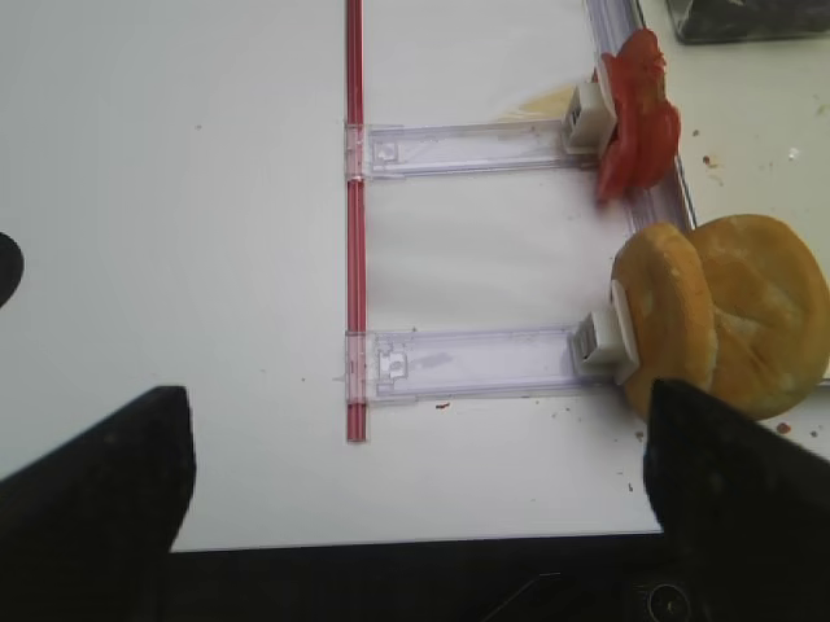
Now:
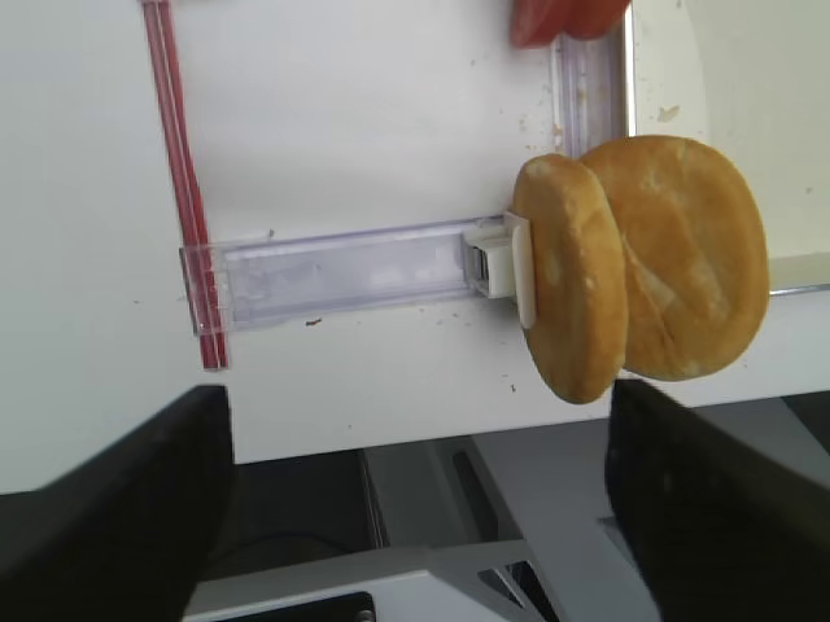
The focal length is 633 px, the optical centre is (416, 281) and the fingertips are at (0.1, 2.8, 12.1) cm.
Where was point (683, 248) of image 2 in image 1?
[753, 283]
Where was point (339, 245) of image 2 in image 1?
[467, 340]
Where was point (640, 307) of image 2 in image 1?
[730, 347]
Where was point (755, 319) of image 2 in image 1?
[826, 318]
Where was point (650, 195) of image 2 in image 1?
[718, 256]
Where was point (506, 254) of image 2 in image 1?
[609, 313]
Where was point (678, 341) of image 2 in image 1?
[768, 360]
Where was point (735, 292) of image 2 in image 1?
[803, 298]
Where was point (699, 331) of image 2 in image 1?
[783, 343]
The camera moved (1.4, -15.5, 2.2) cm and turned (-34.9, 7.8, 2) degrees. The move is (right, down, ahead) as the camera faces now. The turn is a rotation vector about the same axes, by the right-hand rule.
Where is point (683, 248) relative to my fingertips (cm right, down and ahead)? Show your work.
Match in image 1: (753, 283)
Lens distortion: small
Corrected for the turn = (753, 283) rotated by (34.9, -7.8, -2) degrees = (698, -156)
Disparity in y = -156 - 248 = -404 px
Pixels from centre = -156 - 281 = -437 px
Depth = (focal length × move down - pixels from centre × move ahead) / disparity = (633 × (-15.5) - (-437) × 2.2) / (-404) = (-9811.5 - (-961.4)) / (-404) = -8850.1 / (-404) = 21.9 cm
Right of the camera = (x - centre x) × depth / focal length = (683 - 416) × 21.9 / 633 = 9.2 cm
Down from the camera = (y - centre y) × depth / focal length = (248 - 281) × 21.9 / 633 = -1.1 cm
From the fingertips = (right, down, depth) - fingertips = (9.2, -1.1, 21.9) - (0.1, 2.8, 12.1) = (9.1, -3.9, 9.8) cm
Is that point where the fingertips would close? no
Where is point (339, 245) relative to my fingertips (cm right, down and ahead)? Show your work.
Match in image 1: (467, 340)
Lens distortion: small
Corrected for the turn = (467, 340) rotated by (34.9, -7.8, -2) degrees = (374, -79)
Disparity in y = -79 - 245 = -324 px
Pixels from centre = -79 - 281 = -360 px
Depth = (focal length × move down - pixels from centre × move ahead) / disparity = (633 × (-15.5) - (-360) × 2.2) / (-324) = (-9811.5 - (-792)) / (-324) = -9019.5 / (-324) = 27.8 cm
Right of the camera = (x - centre x) × depth / focal length = (339 - 416) × 27.8 / 633 = -3.4 cm
Down from the camera = (y - centre y) × depth / focal length = (245 - 281) × 27.8 / 633 = -1.6 cm
From the fingertips = (right, down, depth) - fingertips = (-3.4, -1.6, 27.8) - (0.1, 2.8, 12.1) = (-3.5, -4.4, 15.7) cm
Is that point where the fingertips would close? no
